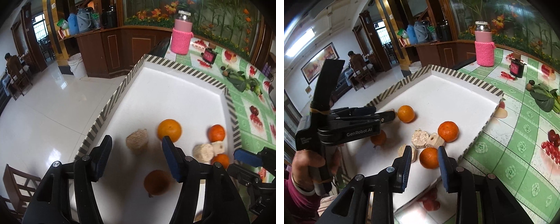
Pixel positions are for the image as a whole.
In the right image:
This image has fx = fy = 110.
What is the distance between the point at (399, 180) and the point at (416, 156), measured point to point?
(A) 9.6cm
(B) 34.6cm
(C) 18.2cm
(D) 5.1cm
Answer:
(A)
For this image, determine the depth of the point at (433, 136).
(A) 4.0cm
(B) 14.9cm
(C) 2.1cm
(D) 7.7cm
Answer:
(B)
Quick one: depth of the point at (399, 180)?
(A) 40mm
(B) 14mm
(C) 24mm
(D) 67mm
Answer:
(D)
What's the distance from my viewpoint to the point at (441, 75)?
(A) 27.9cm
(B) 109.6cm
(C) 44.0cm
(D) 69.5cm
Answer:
(A)
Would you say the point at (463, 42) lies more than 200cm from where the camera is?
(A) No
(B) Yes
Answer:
(A)
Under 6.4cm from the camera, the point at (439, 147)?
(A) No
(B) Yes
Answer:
(A)
